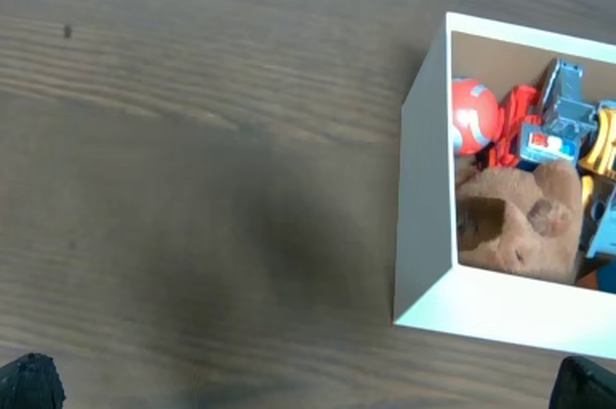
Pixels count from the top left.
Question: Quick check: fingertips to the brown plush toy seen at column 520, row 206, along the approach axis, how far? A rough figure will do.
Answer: 20 cm.

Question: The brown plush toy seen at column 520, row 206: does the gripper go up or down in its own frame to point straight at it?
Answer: Shift down.

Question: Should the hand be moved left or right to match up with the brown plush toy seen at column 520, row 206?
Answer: Right, no doubt.

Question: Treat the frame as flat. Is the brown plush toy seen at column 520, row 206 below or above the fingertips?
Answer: The brown plush toy seen at column 520, row 206 appears above the fingertips in the frame.

